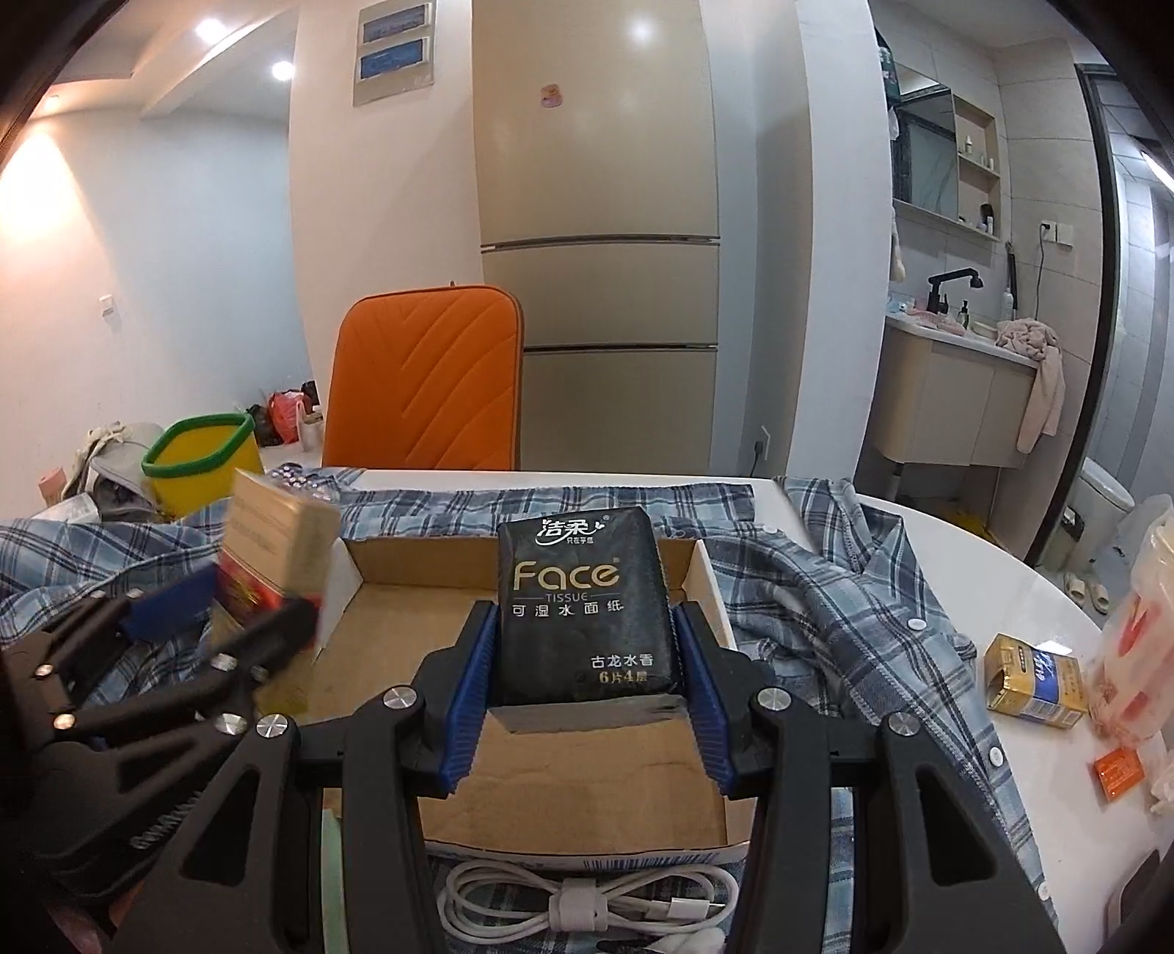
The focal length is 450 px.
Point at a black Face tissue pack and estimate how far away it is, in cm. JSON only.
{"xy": [584, 602], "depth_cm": 11.5}
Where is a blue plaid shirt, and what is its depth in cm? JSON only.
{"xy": [845, 586], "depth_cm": 23.2}
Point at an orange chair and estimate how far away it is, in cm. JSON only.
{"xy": [424, 382], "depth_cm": 49.2}
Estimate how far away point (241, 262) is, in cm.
198.9
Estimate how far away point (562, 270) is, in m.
0.882
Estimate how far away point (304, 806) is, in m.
0.053
